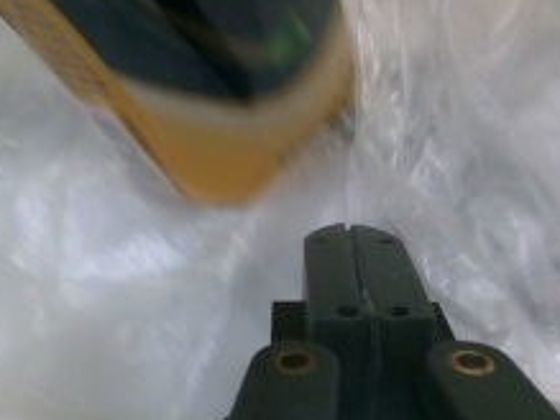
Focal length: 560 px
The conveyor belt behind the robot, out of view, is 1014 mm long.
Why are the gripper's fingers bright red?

They aren't red; they're black.

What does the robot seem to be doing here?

Possibly picking or placing packaged items

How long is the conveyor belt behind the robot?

1014 mm

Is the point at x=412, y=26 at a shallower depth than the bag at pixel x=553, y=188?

No.

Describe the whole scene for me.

A black two-fingered gripper reaches in from the bottom of the view, with its fingers together. Above it is a blurry orange-yellow and dark object with a pale band and a touch of green. Crinkled clear plastic and a whitish surface fill the rest of the view.

